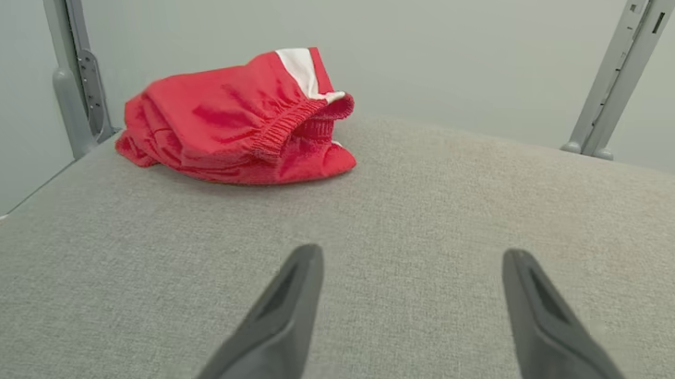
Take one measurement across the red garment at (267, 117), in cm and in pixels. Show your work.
True size ≈ 19.0 cm
Endpoints: (124, 132), (352, 109)
Apparent size = sqrt((352 - 124)^2 + (132 - 109)^2) = 229 px
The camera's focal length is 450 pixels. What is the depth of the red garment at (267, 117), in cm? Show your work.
Depth = focal length * true size / apparent size = 450 * 19.0 / 229 = 37.3 cm
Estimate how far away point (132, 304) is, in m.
0.264
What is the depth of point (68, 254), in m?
0.289
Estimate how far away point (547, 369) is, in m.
0.080
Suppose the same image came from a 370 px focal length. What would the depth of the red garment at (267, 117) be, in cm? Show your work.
Depth = focal length * true size / apparent size = 370 * 19.0 / 229 = 30.7 cm
